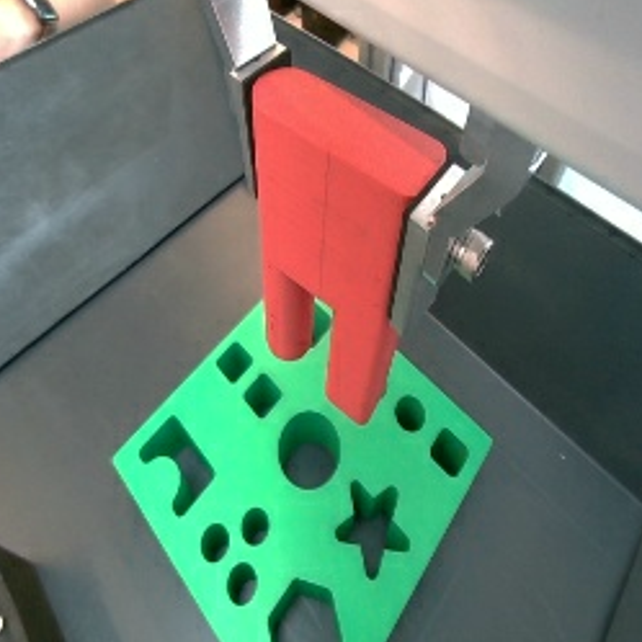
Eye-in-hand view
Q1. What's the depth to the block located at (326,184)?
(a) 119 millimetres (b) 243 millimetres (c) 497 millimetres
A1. a

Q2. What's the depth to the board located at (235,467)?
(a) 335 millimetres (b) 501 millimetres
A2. a

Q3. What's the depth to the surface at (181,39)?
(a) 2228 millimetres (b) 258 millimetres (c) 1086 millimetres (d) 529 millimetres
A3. d

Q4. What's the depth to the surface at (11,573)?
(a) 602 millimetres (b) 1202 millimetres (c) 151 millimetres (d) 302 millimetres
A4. d

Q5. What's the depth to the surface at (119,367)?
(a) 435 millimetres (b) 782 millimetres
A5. a

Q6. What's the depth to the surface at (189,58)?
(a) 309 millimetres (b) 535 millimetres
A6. b

